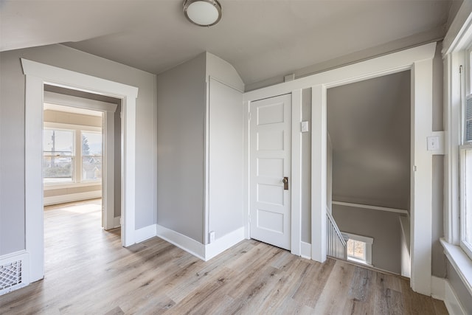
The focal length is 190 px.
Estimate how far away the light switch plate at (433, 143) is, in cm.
163.8
